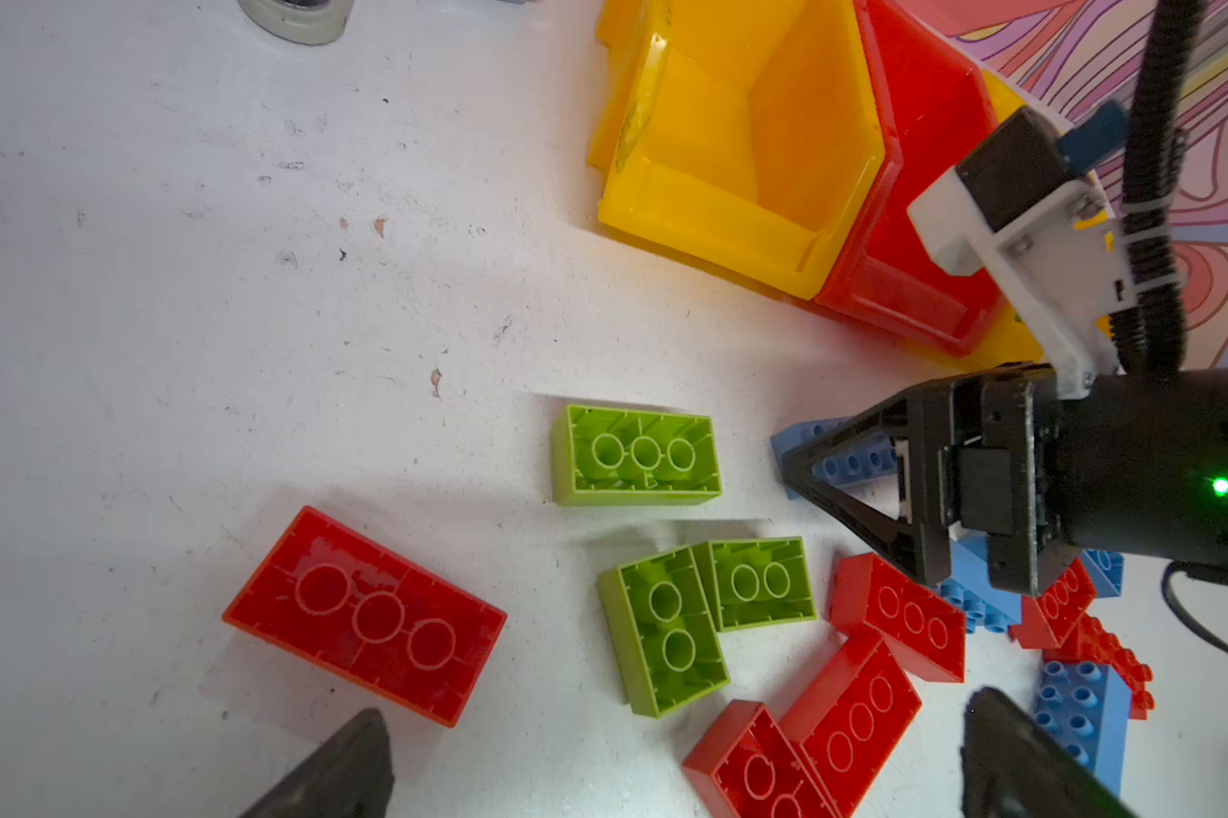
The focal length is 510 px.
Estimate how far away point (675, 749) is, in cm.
18.9
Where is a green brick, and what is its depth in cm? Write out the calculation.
Location: (667, 646)
Edges: (615, 648), (712, 620)
Size in pixels = √((712 − 615)² + (648 − 620)²) = 101 px
Actual size ≈ 3.6 cm
Distance = focal length × actual size ÷ size in pixels = 510 × 3.6 ÷ 101 = 18.2 cm
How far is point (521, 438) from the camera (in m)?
0.200
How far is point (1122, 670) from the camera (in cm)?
30.3
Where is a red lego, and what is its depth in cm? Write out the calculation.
Location: (346, 604)
Edges: (263, 562), (480, 670)
Size in pixels = √((480 − 263)² + (670 − 562)²) = 242 px
Actual size ≈ 6.4 cm
Distance = focal length × actual size ÷ size in pixels = 510 × 6.4 ÷ 242 = 13.5 cm
